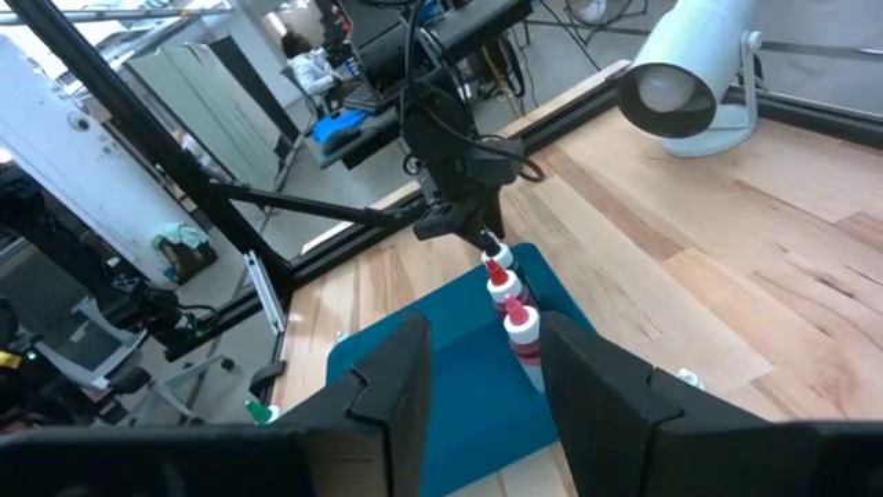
- the blue bin at pixel (x=491, y=425) vertical displacement from gripper boresight, wrist camera (cm; count up as positive): -18.5
- lateral correction for the blue bin at pixel (x=491, y=425): right
